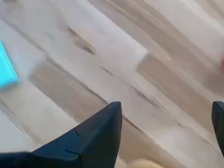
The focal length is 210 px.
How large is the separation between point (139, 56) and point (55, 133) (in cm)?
14.8

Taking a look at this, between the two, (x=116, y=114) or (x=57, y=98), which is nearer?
(x=116, y=114)

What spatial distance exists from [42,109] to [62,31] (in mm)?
107

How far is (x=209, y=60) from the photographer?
0.278 m

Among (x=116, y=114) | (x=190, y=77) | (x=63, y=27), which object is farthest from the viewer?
(x=63, y=27)

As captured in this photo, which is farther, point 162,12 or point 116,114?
point 162,12

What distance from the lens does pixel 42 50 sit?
12.00 inches

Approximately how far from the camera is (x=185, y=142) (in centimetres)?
27.4

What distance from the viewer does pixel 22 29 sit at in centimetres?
31.0

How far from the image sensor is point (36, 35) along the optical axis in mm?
308

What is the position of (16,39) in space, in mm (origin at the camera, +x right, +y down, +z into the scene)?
(-126, -60, 310)

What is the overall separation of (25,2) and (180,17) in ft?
0.714

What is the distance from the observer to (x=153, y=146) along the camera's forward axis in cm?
27.8

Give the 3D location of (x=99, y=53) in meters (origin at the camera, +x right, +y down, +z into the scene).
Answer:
(-0.016, -0.042, 0.296)

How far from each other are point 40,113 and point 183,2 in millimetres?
247

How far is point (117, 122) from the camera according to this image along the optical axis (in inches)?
3.77

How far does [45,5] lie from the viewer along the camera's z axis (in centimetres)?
31.0

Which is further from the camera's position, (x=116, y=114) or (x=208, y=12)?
(x=208, y=12)

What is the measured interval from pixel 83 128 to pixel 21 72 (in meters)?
0.253

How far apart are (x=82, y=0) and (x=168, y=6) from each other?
4.76 inches

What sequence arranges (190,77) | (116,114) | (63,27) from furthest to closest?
1. (63,27)
2. (190,77)
3. (116,114)

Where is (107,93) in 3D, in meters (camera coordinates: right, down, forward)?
(-0.005, 0.013, 0.290)

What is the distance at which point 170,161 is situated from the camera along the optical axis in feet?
0.899
